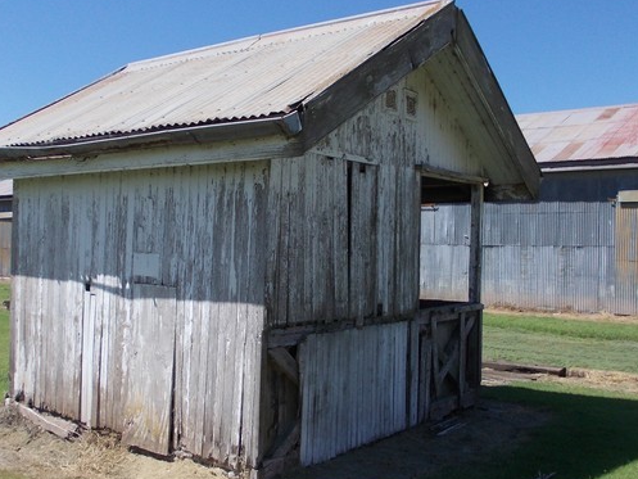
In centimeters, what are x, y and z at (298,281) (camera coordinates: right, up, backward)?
(-20, -41, -712)

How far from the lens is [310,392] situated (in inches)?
287

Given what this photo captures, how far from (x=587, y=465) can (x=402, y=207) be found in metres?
3.40

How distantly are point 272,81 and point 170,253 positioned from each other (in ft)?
6.61

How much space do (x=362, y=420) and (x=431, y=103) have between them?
3.94 m

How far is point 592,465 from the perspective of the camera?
7692mm

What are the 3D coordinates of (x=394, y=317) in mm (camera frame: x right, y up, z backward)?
(879, -913, -8678)

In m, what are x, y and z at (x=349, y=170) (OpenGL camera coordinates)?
(0.32, 0.73, -7.87)

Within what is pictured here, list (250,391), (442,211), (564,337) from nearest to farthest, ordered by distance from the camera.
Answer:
(250,391) < (564,337) < (442,211)

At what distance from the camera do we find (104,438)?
25.9 ft

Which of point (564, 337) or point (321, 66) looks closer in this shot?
point (321, 66)

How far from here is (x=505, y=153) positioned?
399 inches

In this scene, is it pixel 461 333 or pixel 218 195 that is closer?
pixel 218 195

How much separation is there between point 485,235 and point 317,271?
19674 mm

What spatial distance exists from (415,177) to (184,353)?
357 cm

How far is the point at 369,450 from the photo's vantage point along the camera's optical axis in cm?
806

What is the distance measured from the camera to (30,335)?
9.21m

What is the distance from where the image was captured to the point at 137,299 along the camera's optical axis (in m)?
7.73

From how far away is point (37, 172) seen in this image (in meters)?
8.45

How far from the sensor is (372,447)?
26.8ft

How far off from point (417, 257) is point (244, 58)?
340cm

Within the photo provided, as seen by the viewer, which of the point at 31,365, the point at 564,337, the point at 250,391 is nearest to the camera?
the point at 250,391
